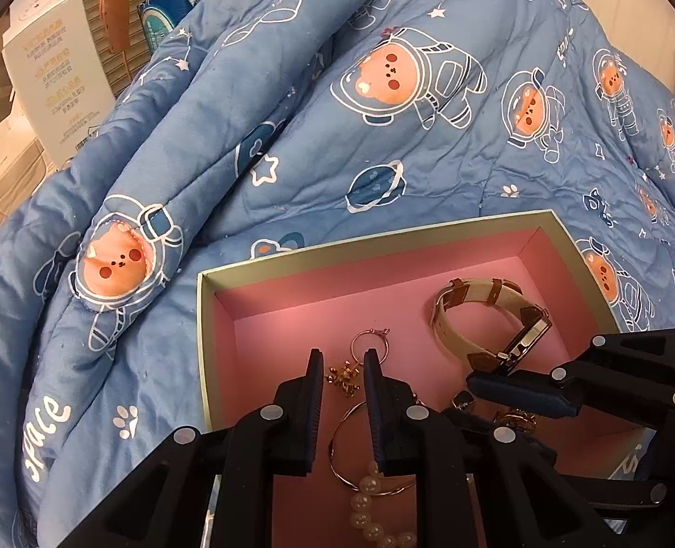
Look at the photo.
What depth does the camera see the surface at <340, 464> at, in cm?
11
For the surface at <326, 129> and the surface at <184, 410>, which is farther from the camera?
surface at <326, 129>
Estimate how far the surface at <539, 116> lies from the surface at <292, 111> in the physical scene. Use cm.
22
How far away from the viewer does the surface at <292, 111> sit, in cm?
17
